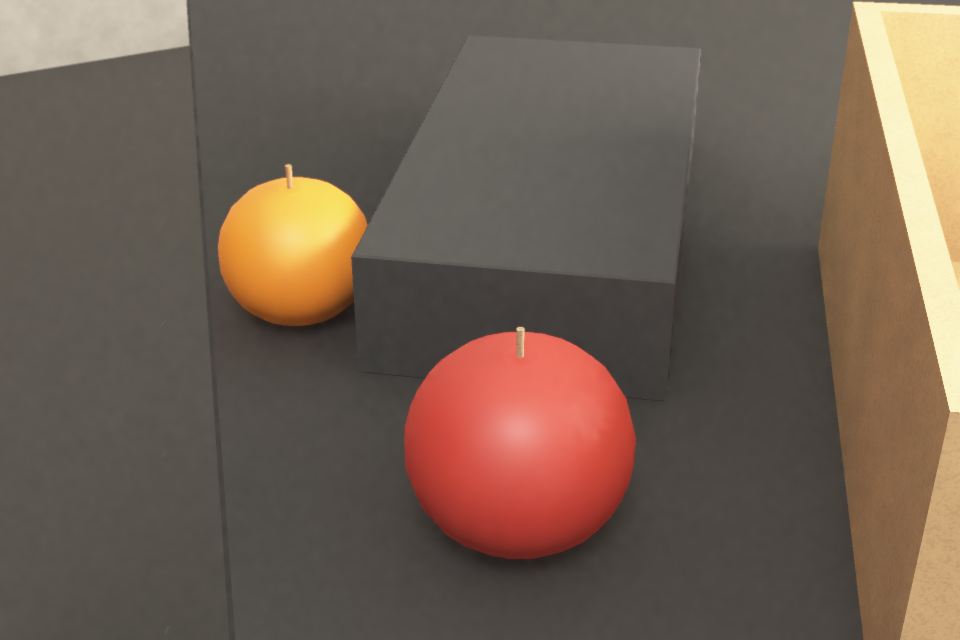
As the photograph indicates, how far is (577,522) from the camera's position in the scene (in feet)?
1.402

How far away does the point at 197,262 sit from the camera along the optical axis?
7.488ft

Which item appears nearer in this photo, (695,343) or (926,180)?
(926,180)

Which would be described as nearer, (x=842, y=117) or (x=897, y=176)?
(x=897, y=176)

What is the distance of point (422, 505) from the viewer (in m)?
0.445

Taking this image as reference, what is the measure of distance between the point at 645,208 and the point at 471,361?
0.495 feet

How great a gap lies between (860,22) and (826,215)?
0.096 m

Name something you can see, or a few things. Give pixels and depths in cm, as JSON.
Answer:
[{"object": "box", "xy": [537, 210], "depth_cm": 55.4}]

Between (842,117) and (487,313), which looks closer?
(487,313)

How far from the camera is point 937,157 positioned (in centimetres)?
59.6

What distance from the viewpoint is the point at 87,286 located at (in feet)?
7.276

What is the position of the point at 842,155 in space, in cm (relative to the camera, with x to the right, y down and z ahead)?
(15.4, -7.0, 57.3)

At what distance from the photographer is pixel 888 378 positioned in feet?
1.365

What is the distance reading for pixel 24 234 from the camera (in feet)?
7.781

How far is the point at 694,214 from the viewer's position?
669 millimetres

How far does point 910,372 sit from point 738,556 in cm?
10.7

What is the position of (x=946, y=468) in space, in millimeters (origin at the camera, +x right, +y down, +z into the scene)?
(116, 37, 334)

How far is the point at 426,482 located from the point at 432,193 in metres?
0.172
